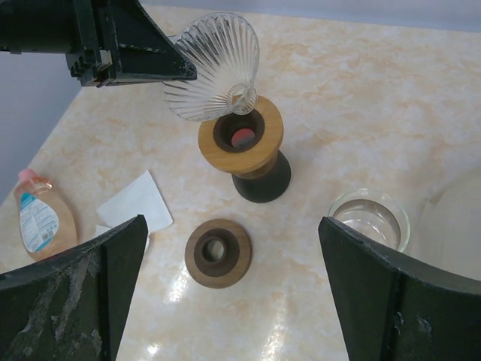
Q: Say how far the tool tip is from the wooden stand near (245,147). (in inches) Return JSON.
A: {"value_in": 7.3}
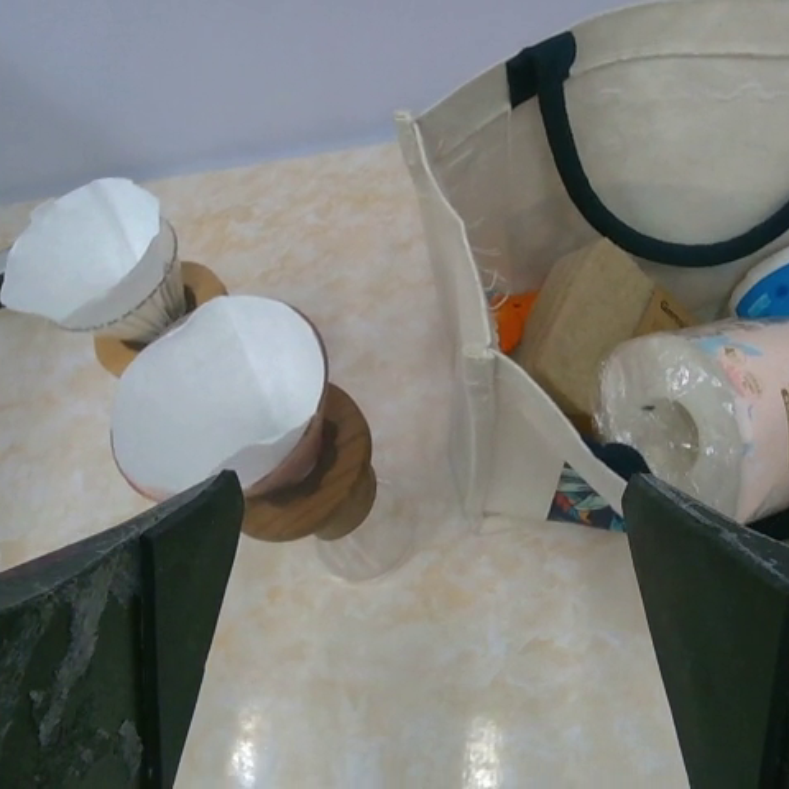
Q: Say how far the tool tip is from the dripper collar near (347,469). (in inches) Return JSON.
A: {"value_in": 8.3}
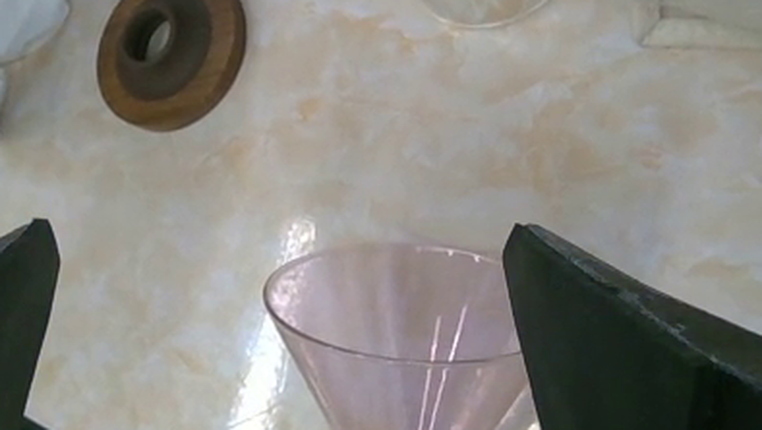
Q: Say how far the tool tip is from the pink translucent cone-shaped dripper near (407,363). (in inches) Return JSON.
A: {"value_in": 8.2}
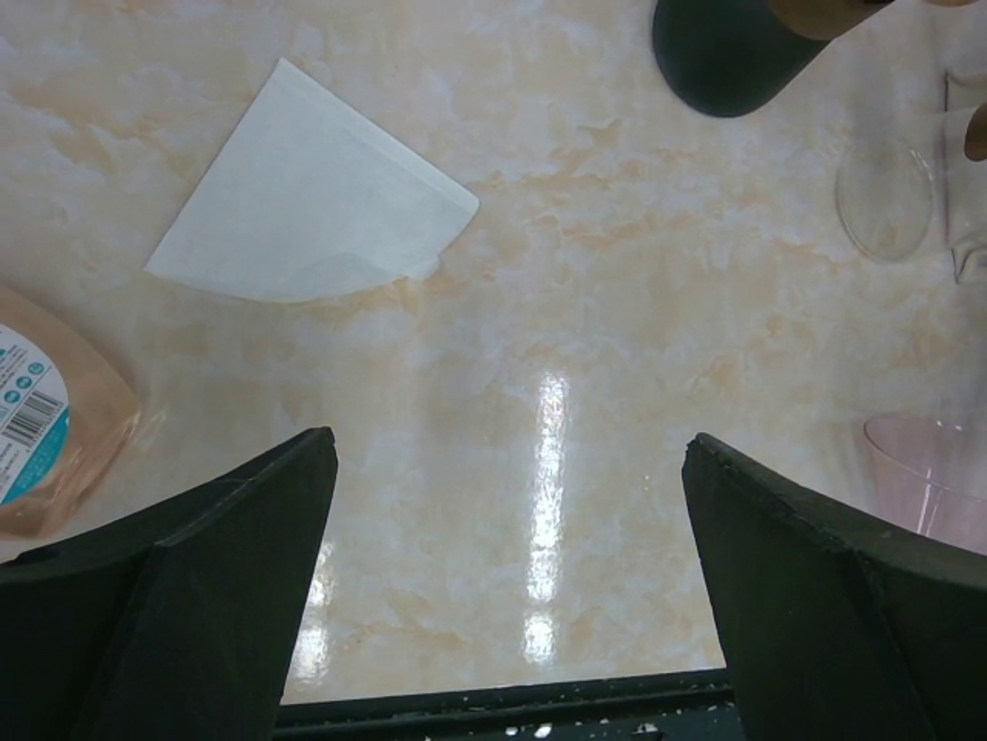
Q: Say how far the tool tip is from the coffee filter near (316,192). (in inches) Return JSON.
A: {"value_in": 7.7}
